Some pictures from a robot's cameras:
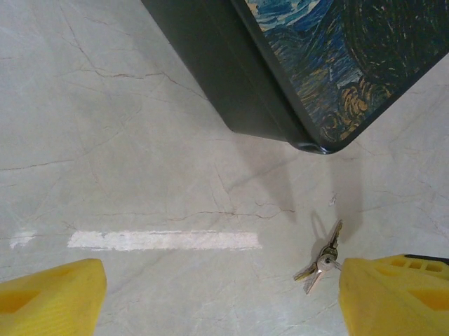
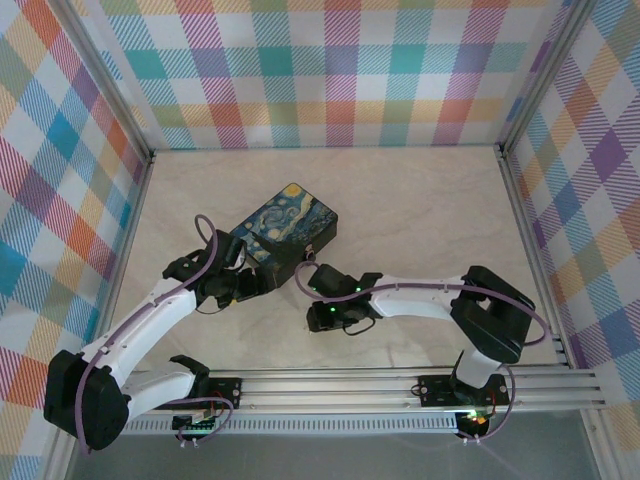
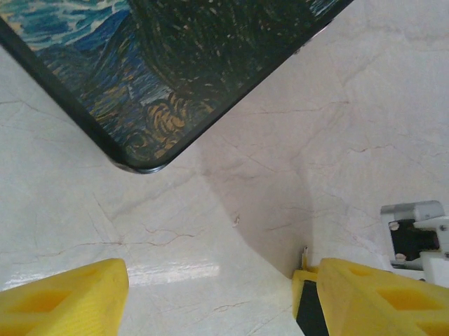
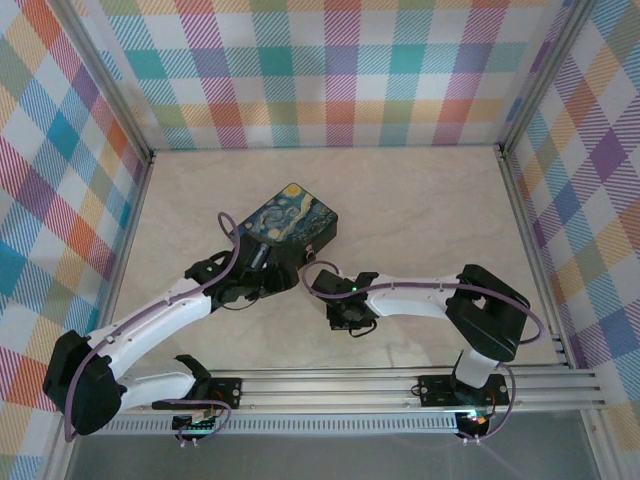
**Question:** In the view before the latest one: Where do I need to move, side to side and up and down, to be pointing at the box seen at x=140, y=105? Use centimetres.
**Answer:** 3.0 centimeters left, 4.9 centimeters up

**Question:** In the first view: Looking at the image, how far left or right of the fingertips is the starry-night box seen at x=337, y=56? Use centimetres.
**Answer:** 4.2 centimeters right

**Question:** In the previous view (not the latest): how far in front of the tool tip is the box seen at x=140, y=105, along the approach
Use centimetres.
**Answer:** 3.2 centimeters

